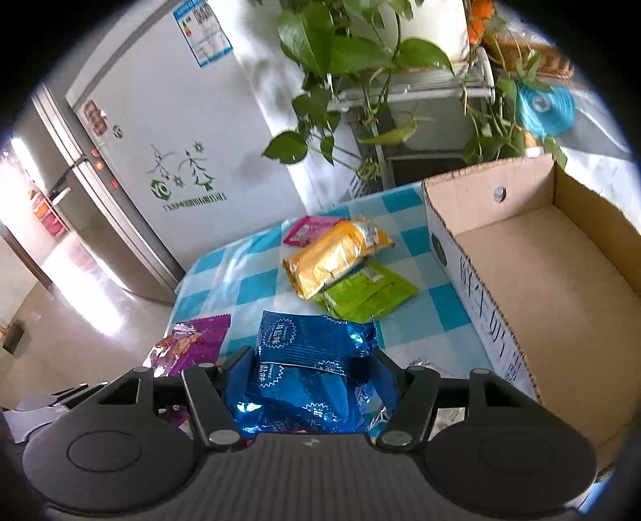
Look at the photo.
<question>How much deeper does the point at column 105, row 188 sit in the image than the point at column 392, row 320 in inches? Just the number.</question>
<answer>14.4</answer>
<question>What distance separates the open cardboard box near column 561, row 289 from the camera in inches? Just the number.</question>
<answer>8.4</answer>
<question>What's the distance from my viewpoint to the point at column 488, row 157 in inches? Just the number.</question>
<answer>12.8</answer>
<question>Which is closest to the camera between the point at column 246, row 499 and the point at column 426, row 311?</question>
<answer>point at column 246, row 499</answer>
<question>how far is the open cardboard box near column 561, row 289 from the point at column 392, row 320 in real life
Use inches. Just the number.</question>
<answer>7.0</answer>
